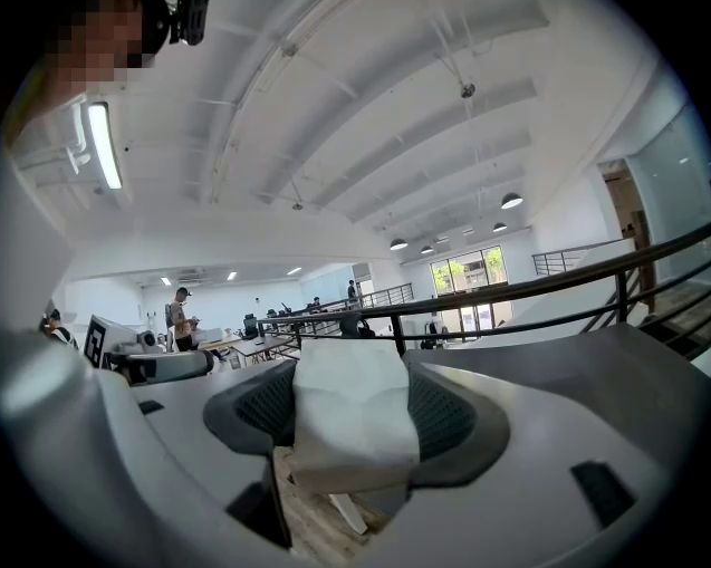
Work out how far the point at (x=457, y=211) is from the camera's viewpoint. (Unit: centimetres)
570.1
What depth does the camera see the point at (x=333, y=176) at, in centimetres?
355.8
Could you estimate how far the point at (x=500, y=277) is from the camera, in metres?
5.900
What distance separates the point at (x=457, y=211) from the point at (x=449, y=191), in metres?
1.453
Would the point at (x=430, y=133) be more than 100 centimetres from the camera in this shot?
Yes
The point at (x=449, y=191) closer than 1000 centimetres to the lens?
Yes
